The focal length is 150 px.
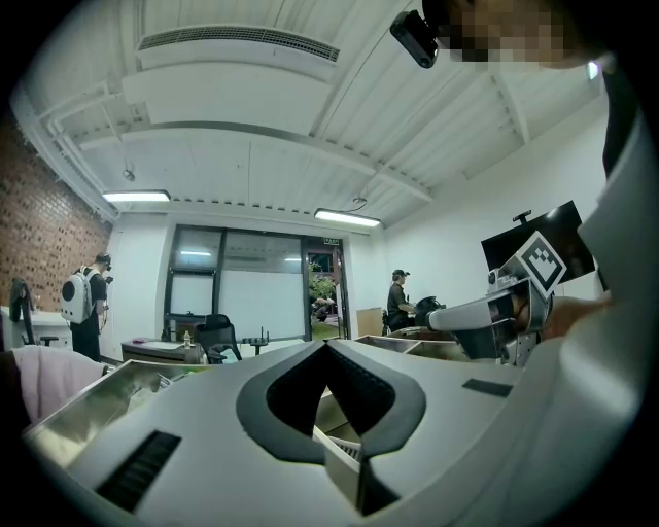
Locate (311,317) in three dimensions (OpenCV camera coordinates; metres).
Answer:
(-0.351, 1.117, 3.043)

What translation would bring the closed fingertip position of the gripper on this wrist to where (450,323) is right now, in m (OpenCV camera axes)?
(0.120, 0.011, 0.022)

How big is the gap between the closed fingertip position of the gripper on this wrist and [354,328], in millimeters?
3625

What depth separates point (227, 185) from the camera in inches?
80.67

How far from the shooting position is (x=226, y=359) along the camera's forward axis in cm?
119.6

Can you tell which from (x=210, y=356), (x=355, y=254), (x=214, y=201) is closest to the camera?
(x=210, y=356)

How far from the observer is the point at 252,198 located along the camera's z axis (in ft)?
8.096

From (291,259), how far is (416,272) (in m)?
2.667

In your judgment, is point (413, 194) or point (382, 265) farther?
point (382, 265)

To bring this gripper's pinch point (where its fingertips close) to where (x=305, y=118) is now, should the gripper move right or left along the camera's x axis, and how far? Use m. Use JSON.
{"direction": "left", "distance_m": 0.202}

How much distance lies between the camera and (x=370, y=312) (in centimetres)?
337.1

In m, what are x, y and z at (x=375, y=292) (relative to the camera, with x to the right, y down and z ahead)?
(1.136, 0.738, 3.665)

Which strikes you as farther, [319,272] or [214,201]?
[319,272]

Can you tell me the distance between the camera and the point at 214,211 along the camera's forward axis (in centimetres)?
233.6

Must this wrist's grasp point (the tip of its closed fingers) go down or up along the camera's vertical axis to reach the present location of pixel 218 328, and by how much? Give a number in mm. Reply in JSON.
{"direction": "down", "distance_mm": 750}

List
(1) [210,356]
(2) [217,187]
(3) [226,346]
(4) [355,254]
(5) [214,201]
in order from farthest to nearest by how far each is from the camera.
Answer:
1. (4) [355,254]
2. (5) [214,201]
3. (2) [217,187]
4. (3) [226,346]
5. (1) [210,356]

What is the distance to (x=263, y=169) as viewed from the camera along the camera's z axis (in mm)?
1893

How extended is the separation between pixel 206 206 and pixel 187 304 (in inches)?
69.70

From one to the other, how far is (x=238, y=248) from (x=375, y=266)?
3179 millimetres

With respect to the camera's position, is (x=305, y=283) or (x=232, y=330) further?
(x=305, y=283)

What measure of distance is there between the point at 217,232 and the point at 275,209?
4.065ft

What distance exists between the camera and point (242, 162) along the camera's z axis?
1701 millimetres

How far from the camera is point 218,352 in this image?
132.1 cm

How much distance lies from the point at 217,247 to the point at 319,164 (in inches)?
92.95

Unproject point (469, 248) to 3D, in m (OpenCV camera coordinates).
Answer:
(2.364, -0.239, 2.091)

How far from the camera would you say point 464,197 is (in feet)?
6.803

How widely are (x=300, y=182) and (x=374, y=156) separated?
3.870 feet
